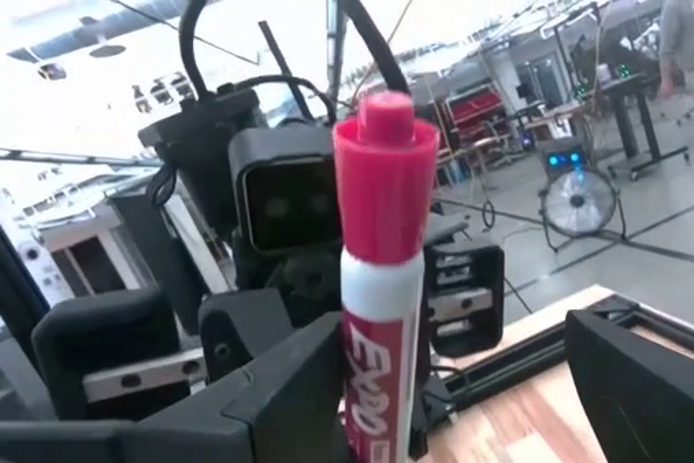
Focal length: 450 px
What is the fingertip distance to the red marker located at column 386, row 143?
Distance is 6 cm.
